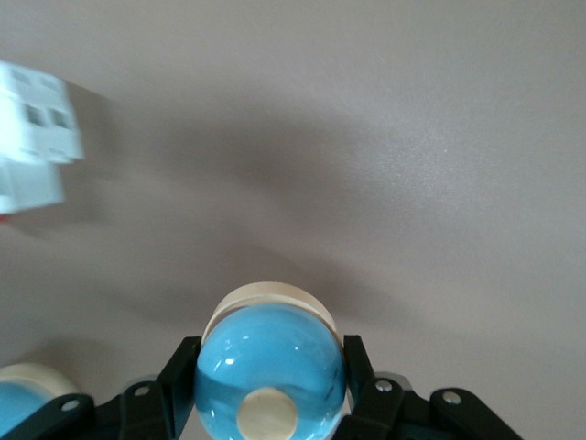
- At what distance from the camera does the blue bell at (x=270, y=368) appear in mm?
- 128 mm
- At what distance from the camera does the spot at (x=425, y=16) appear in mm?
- 166 mm
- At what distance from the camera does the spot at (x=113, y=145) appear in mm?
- 186 mm
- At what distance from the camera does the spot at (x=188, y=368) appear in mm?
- 133 mm
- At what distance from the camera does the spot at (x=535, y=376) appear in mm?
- 199 mm
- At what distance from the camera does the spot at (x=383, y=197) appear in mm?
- 184 mm
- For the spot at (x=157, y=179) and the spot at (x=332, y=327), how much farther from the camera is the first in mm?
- 36 mm
